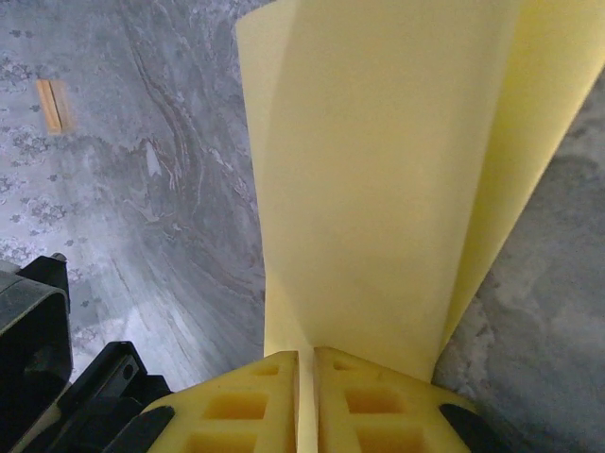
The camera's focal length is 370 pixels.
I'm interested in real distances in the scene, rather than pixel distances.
Distance between the point at (361, 207) and the point at (585, 243) please
38 millimeters.

Looking at this photo, what's the depth of the point at (585, 243)?
46 millimeters.

Determine whether the point at (197, 265) is positioned at a distance of less than 72 millimeters from the camera.
No.

